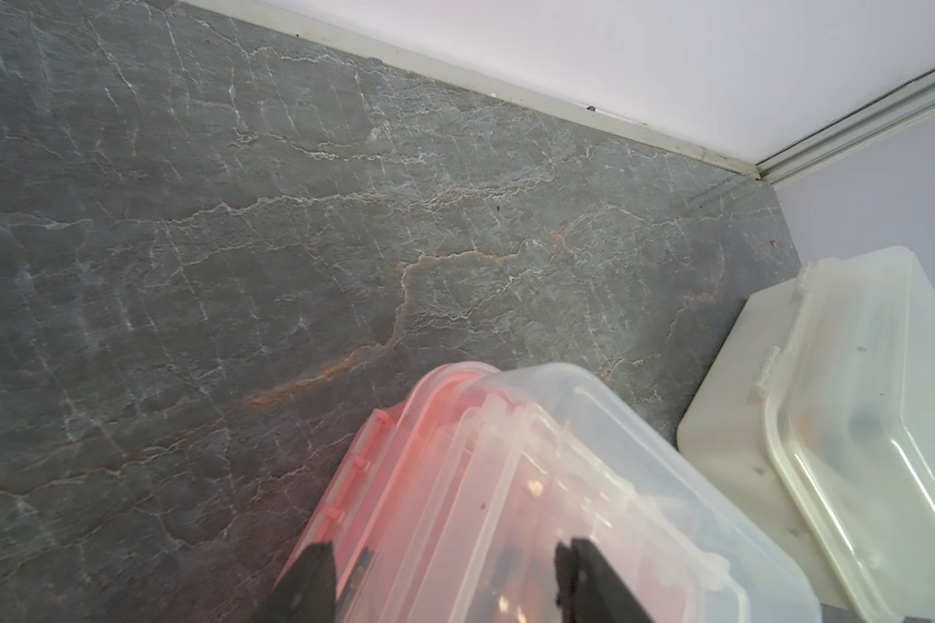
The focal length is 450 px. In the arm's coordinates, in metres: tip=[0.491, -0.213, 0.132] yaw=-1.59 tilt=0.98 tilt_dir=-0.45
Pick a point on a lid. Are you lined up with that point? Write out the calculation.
Lid: pixel (872, 397)
Where the gripper would land, going straight down: (292, 539)
Offset right in the picture ≈ 0.286 m
Offset up in the picture ≈ 0.066 m
Picture right, in the arm's axes = (cos(yaw), sin(yaw)) = (cos(-1.59), sin(-1.59)) = (-0.019, -1.000)
Picture up, in the arm's axes = (-sin(yaw), cos(yaw)) = (1.000, -0.019)
Move = offset right · picture right + offset up · picture up = 0.286 · (-0.019, -1.000) + 0.066 · (1.000, -0.019) = (0.061, -0.287) m
Target = tip + move = (0.491, -0.213) + (0.061, -0.287) = (0.552, -0.500) m
Length of the move = √(0.061² + (-0.287)²) = 0.293 m
Lined up (within 0.02 m)? 0.293 ≥ 0.02, so no
